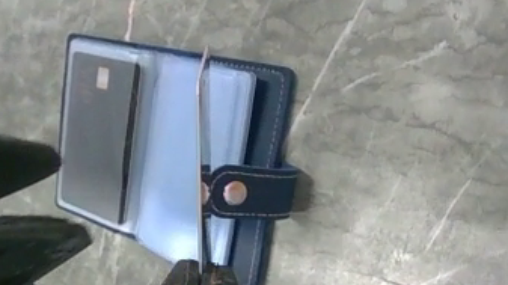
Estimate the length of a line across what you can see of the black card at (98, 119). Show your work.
Physical size ≈ 8.5 cm
Edges: (88, 211), (106, 57)
Size in pixels = sqrt((106 - 88)^2 + (211 - 57)^2) = 155 px
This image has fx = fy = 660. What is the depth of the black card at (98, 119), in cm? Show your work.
Distance from the camera = focal length * physical size / size in pixels = 660 * 8.5 / 155 = 36.2 cm
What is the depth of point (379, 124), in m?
0.255
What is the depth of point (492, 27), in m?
0.224
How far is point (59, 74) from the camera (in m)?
0.395
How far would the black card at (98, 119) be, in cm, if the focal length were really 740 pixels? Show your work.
Distance from the camera = focal length * physical size / size in pixels = 740 * 8.5 / 155 = 40.6 cm
